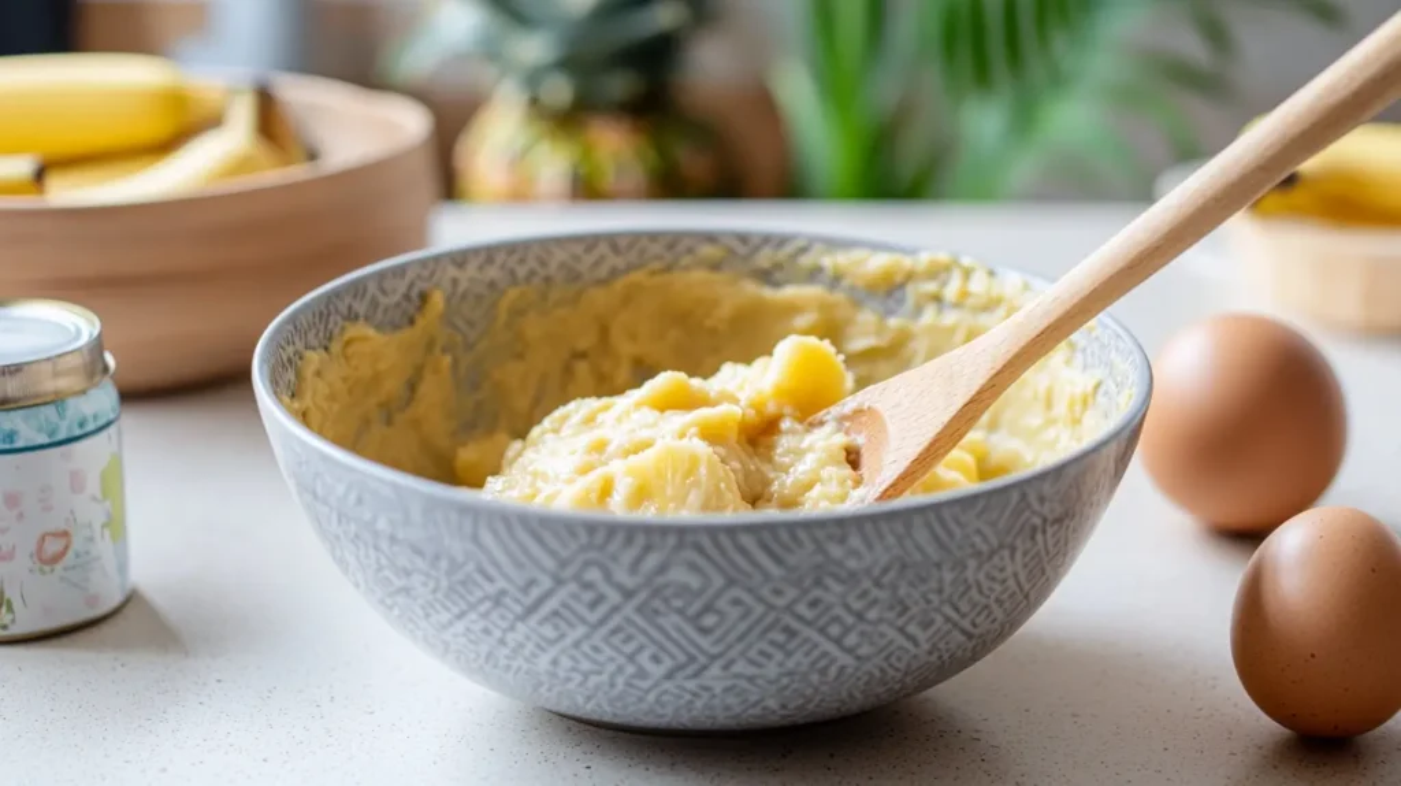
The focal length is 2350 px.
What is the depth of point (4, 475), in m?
0.564
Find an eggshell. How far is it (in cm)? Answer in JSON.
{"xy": [1242, 423], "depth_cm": 62.0}
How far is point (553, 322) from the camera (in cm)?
65.0
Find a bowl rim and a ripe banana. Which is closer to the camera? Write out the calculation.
Bowl rim: at (665, 522), depth ≈ 47.0 cm
Ripe banana: at (186, 160), depth ≈ 79.4 cm
Depths: 47.0 < 79.4
Closer: bowl rim
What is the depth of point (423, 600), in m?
0.497
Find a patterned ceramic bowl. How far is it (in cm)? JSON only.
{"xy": [682, 577], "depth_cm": 47.4}
